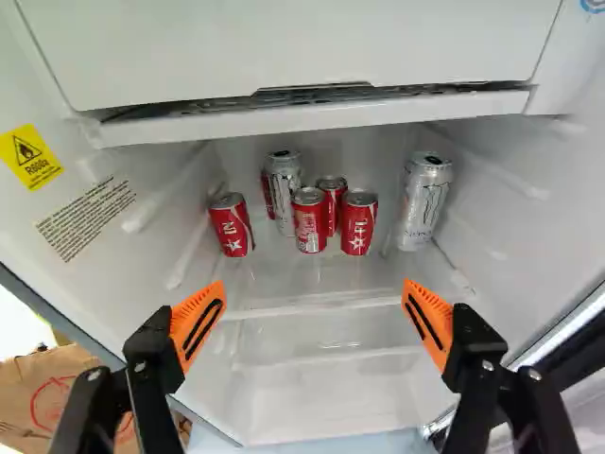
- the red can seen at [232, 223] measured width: 5.6 centimeters
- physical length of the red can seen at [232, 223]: 10.8 centimeters
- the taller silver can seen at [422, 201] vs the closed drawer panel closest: the closed drawer panel
